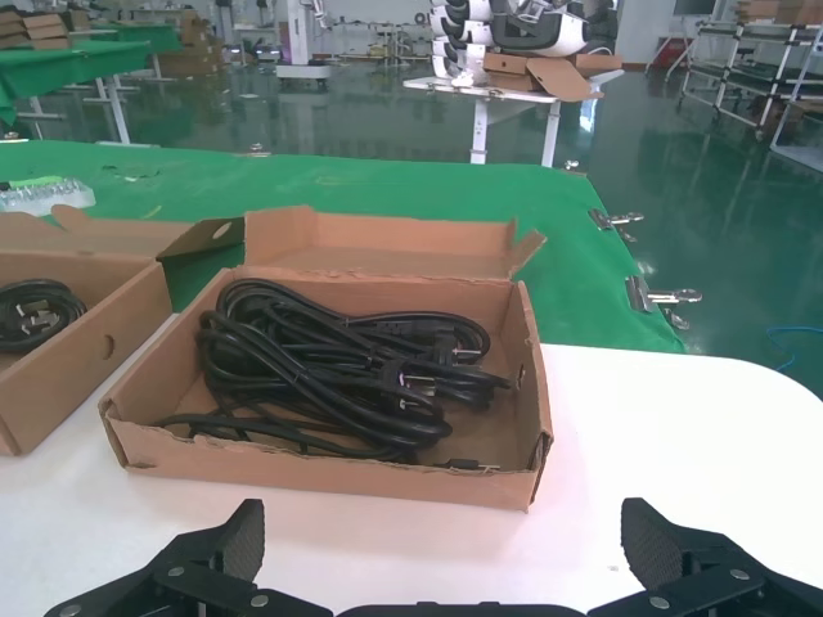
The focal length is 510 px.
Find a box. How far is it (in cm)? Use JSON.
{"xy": [350, 283], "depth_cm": 41.2}
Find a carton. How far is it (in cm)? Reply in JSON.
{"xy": [556, 76], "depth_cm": 158.6}
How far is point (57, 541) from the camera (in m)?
0.261
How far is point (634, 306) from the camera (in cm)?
47.6
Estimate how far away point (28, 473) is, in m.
0.297
